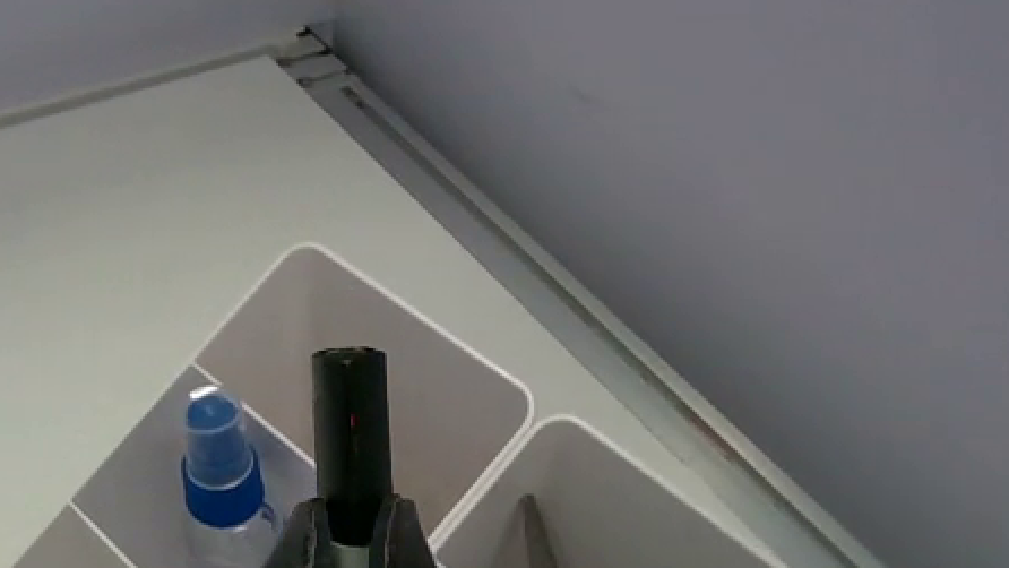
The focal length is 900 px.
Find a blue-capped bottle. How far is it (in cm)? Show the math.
Position in the image: (229, 514)
Opposite edges: (186, 503), (265, 498)
Size in pixels = √((265 − 186)² + (503 − 498)²) = 79 px
Actual size ≈ 2.2 cm
Depth = focal length × actual size / size in pixels = 900 × 2.2 / 79 = 25.1 cm
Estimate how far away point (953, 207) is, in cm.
32.0
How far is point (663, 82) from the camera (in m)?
0.411
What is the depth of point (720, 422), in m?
0.438
